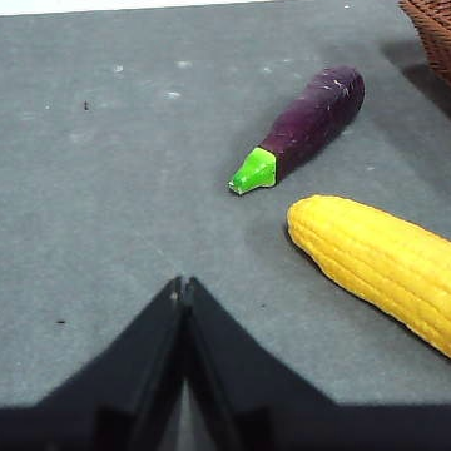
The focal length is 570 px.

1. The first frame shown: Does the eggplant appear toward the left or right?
Right
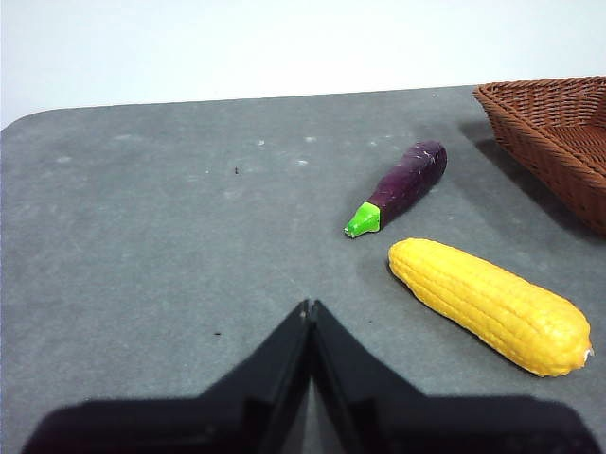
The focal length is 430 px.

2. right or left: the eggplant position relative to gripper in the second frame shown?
Right
